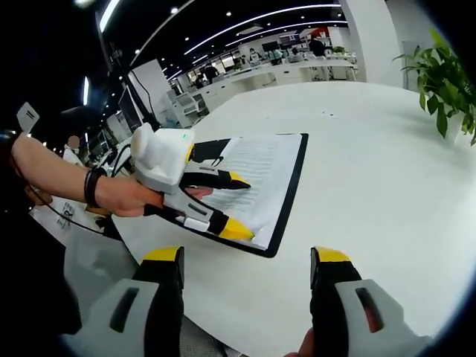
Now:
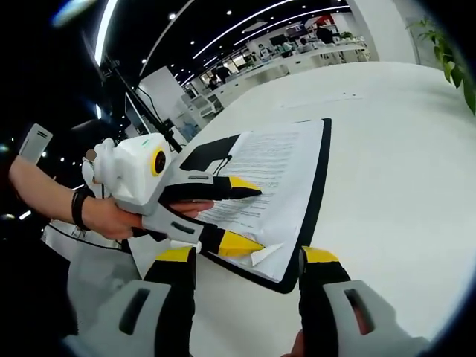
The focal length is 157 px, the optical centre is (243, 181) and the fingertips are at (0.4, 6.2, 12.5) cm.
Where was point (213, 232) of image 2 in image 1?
[220, 217]
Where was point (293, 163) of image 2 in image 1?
[274, 168]
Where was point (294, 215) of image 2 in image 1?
[275, 205]
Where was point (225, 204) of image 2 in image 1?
[221, 195]
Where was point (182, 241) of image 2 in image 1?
[196, 219]
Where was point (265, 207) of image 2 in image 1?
[253, 198]
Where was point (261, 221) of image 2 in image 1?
[251, 207]
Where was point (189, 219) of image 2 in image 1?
[201, 203]
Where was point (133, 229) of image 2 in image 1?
[146, 207]
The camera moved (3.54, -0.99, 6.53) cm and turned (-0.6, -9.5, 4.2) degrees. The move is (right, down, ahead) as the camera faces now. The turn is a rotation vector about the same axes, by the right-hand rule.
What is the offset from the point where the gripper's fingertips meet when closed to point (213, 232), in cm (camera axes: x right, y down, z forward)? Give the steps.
Match in image 1: (220, 217)
Lens distortion: small
Corrected for the turn = (220, 217) rotated by (0.6, 9.5, -4.2) degrees = (249, 216)
Parallax in x = 249 - 213 = 36 px
Pixels from centre = 249 - 243 = 6 px
Depth = (focal length * move right - pixels from centre * move ahead) / parallax = (157 * 3.54 - 6 * 6.53) / 36 = (555.78 - 39.18) / 36 = 516.6 / 36 = 14.4 cm
Right of the camera: about -3.0 cm
Down from the camera: about 4.9 cm
From the fingertips = (right, down, depth) - fingertips = (-3.0, 4.9, 14.4) - (0.4, 6.2, 12.5) = (-3.4, -1.3, 1.9) cm
If I closed now, would that point be between the fingertips? no
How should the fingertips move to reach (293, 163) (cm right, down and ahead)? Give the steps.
Match in image 1: (274, 168)
Lens distortion: small
Corrected for the turn = (274, 168) rotated by (0.6, 9.5, -4.2) degrees = (301, 162)
Parallax in x = 301 - 293 = 8 px, too small to triangulate
Depth by eye: about 23.4 cm
Right of the camera: about 7.7 cm
Down from the camera: about -2.7 cm
From the fingertips = (right, down, depth) - fingertips = (7.7, -2.7, 23.4) - (0.4, 6.2, 12.5) = (7.3, -8.9, 10.9) cm
If I closed now, would that point be between the fingertips? no
